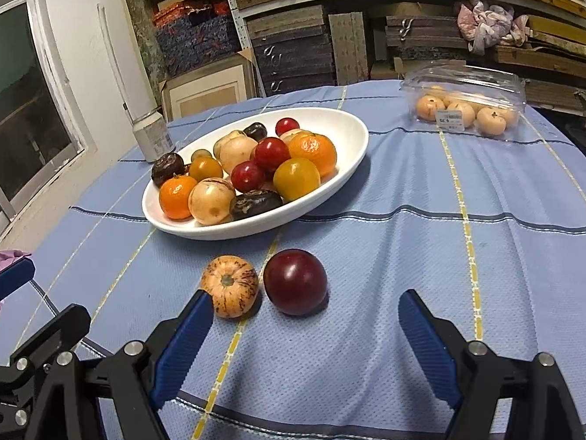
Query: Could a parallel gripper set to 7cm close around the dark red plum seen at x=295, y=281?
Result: yes
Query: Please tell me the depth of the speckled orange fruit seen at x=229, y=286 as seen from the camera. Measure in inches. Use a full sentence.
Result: From where the picture was taken, the speckled orange fruit seen at x=229, y=286 is about 6.2in away.
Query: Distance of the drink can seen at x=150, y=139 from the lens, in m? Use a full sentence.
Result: Along the camera's viewing axis, the drink can seen at x=150, y=139 is 0.415m out.
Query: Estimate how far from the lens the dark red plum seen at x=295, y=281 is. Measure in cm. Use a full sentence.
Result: Along the camera's viewing axis, the dark red plum seen at x=295, y=281 is 14.5cm out.
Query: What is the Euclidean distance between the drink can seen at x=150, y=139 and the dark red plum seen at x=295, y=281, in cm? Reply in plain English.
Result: Straight-line distance, the drink can seen at x=150, y=139 to the dark red plum seen at x=295, y=281: 42.7cm.
